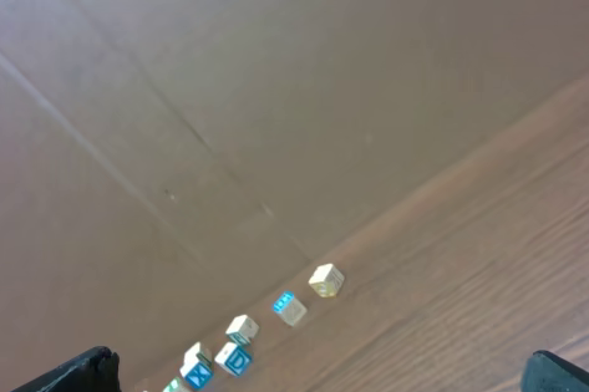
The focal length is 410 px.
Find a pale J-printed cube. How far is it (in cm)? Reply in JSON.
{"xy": [326, 280], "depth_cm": 51.6}
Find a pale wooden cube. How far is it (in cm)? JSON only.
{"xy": [243, 329], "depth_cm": 57.5}
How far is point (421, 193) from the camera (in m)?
0.592
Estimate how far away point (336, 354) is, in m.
0.429
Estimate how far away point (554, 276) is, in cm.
32.1
